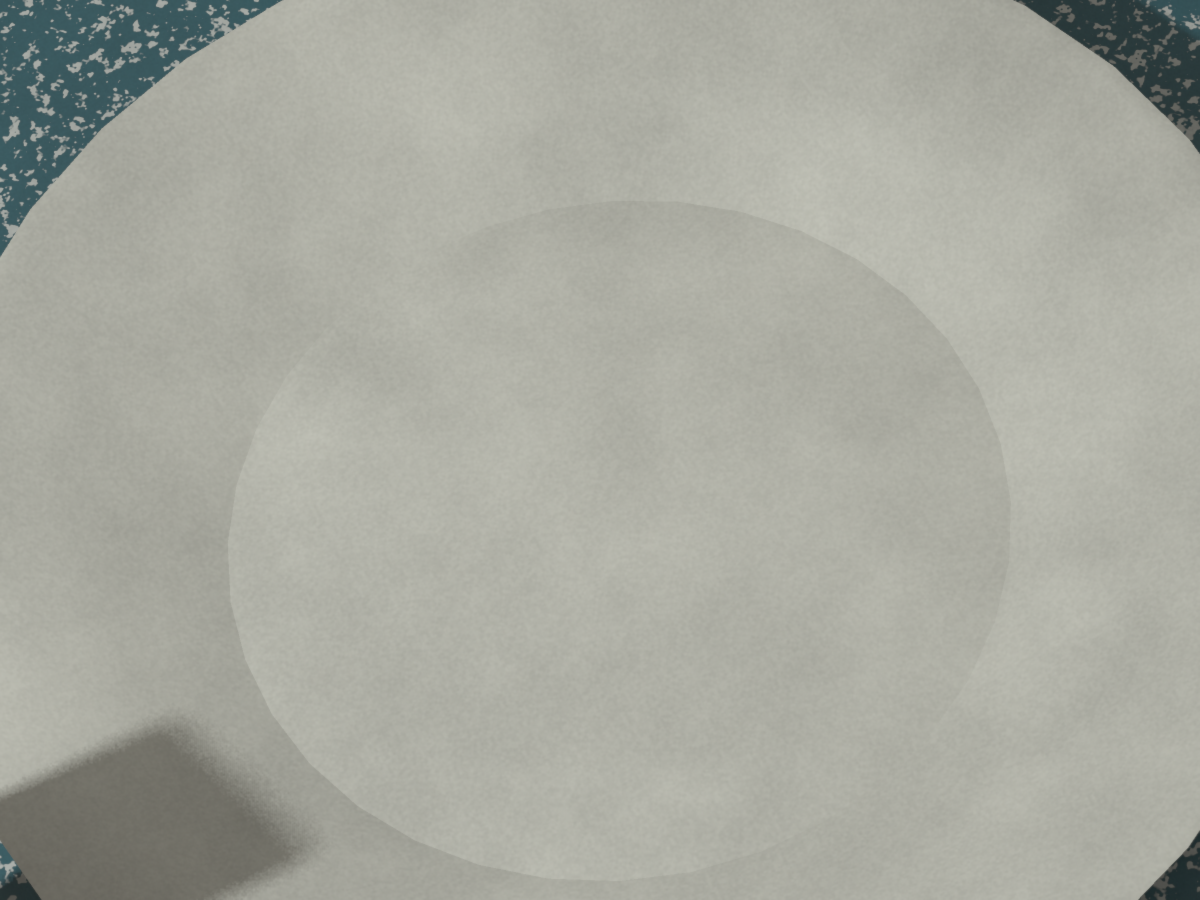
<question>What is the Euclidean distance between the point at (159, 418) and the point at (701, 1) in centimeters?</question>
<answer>11.8</answer>
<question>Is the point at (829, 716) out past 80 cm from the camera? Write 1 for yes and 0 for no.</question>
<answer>0</answer>
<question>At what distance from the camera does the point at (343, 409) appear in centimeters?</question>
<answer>63.6</answer>
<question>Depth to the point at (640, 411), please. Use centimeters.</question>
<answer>63.0</answer>
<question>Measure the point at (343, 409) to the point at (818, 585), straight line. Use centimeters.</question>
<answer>8.7</answer>
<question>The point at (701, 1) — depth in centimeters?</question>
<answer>65.6</answer>
